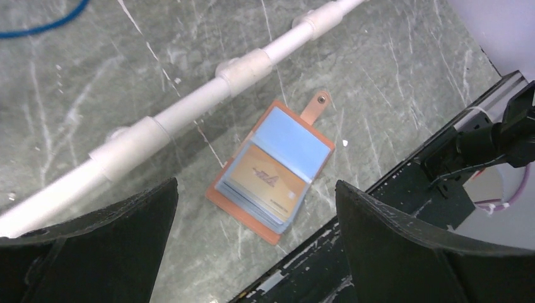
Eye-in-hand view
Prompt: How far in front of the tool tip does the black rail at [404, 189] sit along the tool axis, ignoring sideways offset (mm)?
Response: 136 mm

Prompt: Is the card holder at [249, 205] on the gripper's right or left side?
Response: left

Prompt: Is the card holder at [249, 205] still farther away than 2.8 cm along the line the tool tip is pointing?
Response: yes

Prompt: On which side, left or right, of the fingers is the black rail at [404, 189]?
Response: right

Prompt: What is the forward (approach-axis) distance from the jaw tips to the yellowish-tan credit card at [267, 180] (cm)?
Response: 9.9 cm

